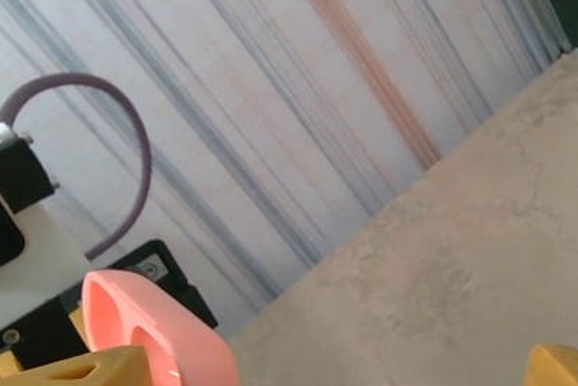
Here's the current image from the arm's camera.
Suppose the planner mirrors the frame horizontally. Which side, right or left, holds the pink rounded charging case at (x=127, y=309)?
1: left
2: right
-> 2: right
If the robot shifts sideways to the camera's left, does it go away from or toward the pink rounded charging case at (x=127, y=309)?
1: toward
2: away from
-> 1: toward
